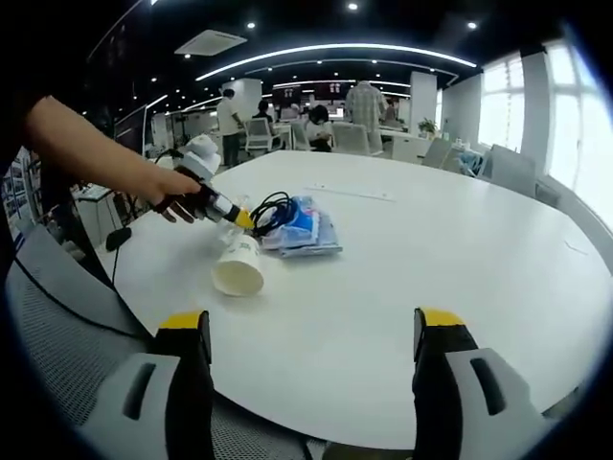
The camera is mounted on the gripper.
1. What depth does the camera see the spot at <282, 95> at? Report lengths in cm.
324.8 cm
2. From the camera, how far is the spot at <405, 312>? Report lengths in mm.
239 mm
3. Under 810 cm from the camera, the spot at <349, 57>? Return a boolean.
true
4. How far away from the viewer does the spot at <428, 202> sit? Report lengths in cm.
55.0 cm
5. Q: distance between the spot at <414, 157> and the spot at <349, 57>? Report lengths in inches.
133.7 in
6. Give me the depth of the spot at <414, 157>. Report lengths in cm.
274.1 cm
